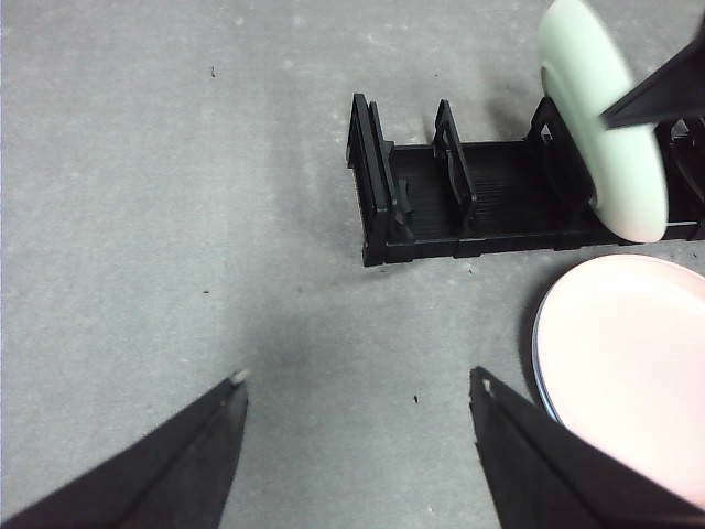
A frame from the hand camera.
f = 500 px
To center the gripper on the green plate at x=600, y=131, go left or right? Right.
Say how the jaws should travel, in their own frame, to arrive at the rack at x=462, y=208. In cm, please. 7.8 cm to the right; 2.4 cm down; 27.6 cm forward.
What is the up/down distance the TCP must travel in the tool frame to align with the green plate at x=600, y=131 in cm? 3.8 cm up.
